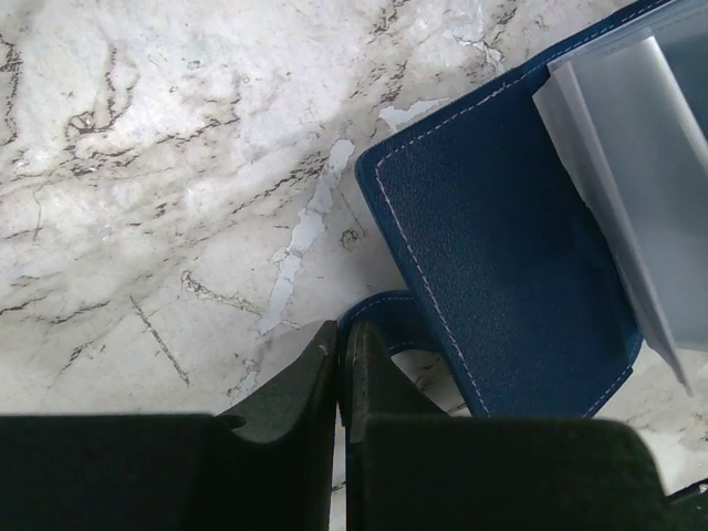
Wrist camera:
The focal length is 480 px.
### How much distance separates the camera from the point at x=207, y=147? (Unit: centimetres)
13.6 centimetres

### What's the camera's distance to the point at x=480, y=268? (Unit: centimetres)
12.6 centimetres

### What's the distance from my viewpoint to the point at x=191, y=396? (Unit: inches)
6.0 inches

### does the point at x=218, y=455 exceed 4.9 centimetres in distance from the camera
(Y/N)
N

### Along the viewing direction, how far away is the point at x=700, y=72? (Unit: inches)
3.9 inches

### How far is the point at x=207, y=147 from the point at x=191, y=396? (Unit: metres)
0.076 metres

